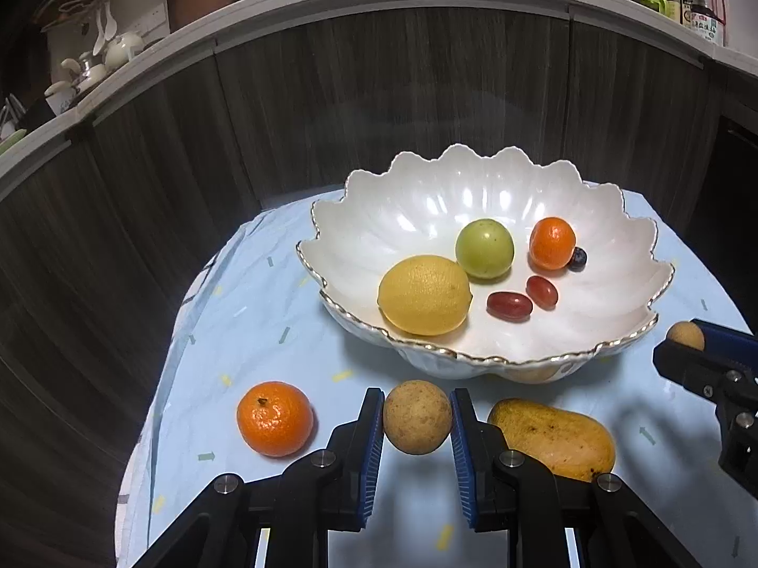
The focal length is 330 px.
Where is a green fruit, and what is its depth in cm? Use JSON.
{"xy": [484, 248], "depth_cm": 24.0}
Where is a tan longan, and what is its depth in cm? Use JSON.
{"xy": [416, 424], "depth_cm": 10.2}
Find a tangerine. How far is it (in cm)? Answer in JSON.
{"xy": [274, 419], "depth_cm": 16.0}
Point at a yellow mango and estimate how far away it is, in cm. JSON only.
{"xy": [558, 440], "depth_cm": 14.2}
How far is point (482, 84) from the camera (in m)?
0.423
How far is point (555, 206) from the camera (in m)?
0.299
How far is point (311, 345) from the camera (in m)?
0.232
